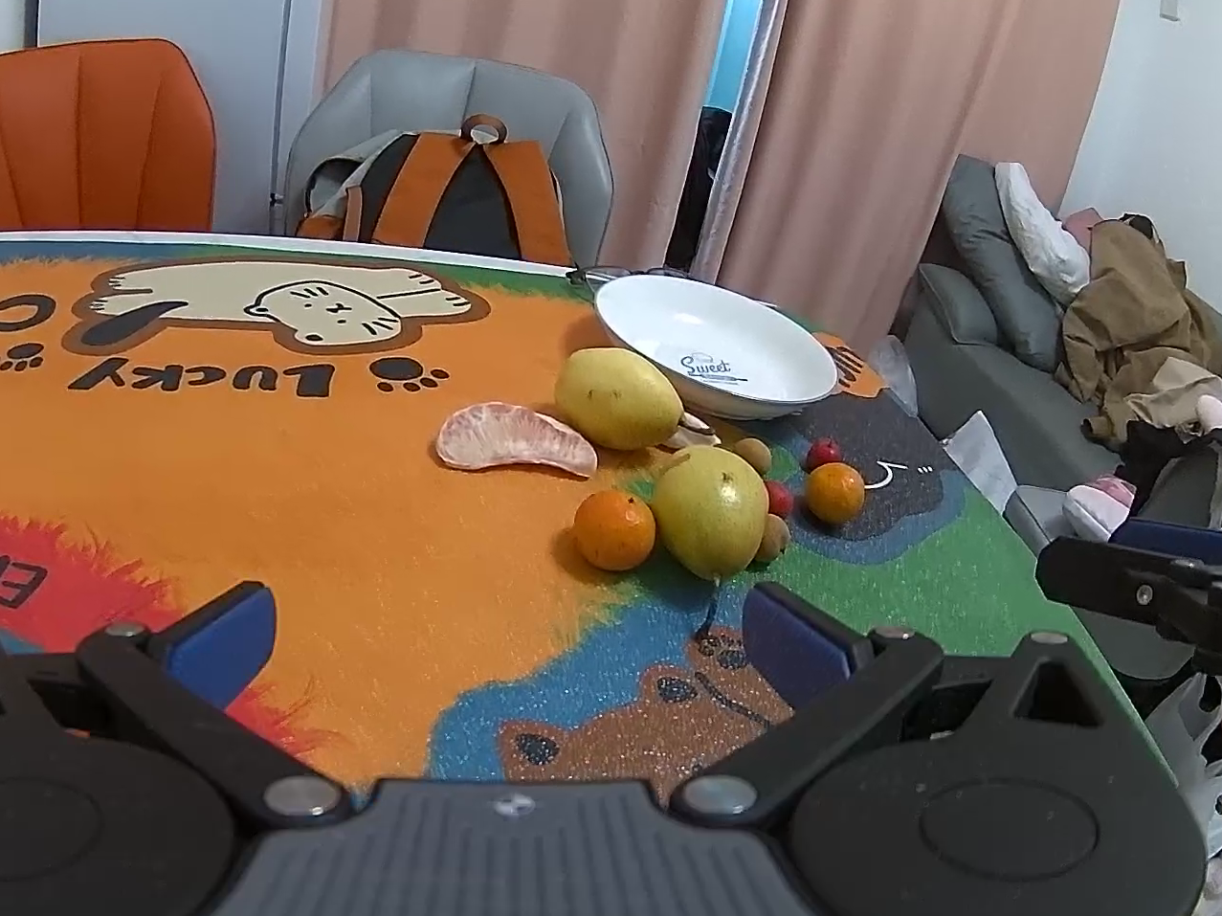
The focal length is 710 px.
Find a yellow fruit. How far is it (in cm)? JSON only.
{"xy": [616, 399], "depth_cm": 42.0}
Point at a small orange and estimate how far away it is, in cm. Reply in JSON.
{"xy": [611, 529], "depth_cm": 34.7}
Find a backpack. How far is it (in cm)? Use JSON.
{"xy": [441, 192], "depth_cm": 90.4}
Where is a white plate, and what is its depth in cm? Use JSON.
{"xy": [739, 361], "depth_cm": 58.7}
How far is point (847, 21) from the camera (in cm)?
151.1
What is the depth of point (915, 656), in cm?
8.2
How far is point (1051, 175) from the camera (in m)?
1.911
